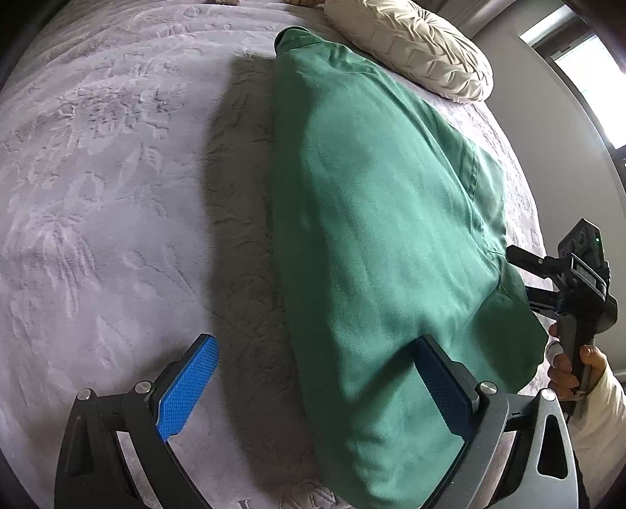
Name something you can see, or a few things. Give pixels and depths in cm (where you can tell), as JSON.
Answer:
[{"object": "large green garment", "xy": [375, 242], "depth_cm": 10.5}, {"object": "lilac plush bedspread", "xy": [101, 187]}, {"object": "cream pleated pillow", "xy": [410, 46]}, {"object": "window", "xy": [587, 77]}]

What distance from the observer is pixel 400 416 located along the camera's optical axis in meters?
0.098

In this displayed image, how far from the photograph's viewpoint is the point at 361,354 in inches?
3.74

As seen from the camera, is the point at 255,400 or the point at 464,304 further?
the point at 464,304

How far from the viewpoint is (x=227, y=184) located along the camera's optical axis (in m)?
0.141

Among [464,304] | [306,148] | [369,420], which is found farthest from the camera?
[464,304]

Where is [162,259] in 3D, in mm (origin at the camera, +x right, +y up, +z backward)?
(-85, -2, -117)

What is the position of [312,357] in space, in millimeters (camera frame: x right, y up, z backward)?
(0, -46, -100)

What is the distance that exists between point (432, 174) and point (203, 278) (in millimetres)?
154

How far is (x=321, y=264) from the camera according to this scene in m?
0.102

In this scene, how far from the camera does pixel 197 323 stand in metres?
0.116

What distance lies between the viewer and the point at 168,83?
143 mm

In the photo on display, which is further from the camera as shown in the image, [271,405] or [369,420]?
[271,405]

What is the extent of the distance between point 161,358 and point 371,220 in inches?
5.15

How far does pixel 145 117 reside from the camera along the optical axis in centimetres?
13.1

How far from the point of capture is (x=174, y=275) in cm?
11.8

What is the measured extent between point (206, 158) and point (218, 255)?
68 mm

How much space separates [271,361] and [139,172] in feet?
0.474
